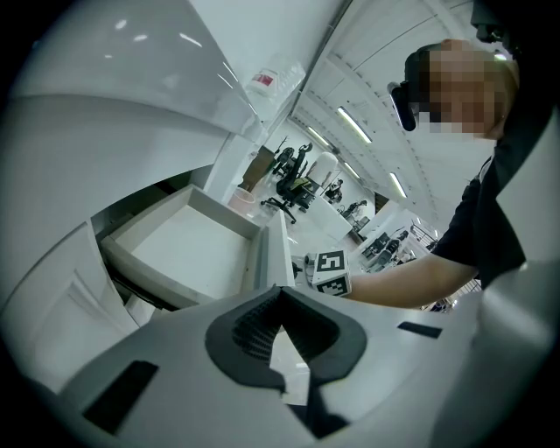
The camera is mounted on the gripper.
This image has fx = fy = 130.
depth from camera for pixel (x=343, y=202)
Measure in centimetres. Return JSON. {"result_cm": 599.1}
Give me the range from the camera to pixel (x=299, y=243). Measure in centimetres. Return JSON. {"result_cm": 214.4}
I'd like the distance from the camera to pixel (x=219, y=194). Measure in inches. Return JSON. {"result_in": 33.1}
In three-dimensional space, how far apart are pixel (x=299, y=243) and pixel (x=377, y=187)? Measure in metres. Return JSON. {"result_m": 5.825}
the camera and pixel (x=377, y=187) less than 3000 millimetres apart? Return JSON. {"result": false}
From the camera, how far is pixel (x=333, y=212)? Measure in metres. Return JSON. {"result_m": 3.599}
